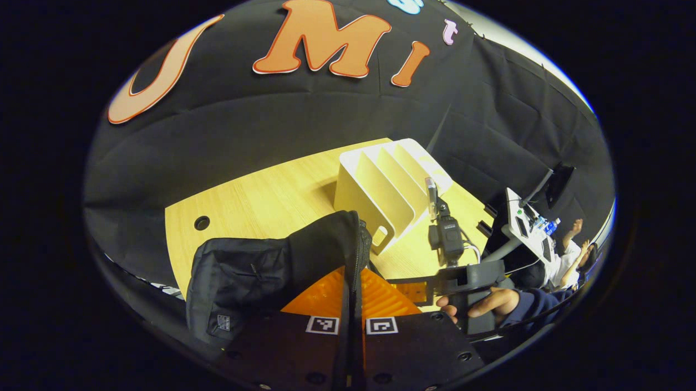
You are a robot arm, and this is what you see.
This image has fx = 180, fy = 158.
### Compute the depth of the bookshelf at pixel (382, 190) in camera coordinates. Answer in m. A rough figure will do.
0.45 metres

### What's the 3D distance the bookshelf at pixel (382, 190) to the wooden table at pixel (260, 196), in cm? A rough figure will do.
36 centimetres

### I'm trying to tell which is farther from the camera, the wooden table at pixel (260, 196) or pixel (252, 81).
the wooden table at pixel (260, 196)

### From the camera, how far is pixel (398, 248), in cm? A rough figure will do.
47 centimetres

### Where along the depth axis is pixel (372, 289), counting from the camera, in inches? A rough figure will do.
4 inches

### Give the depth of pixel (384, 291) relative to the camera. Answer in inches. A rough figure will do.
4 inches

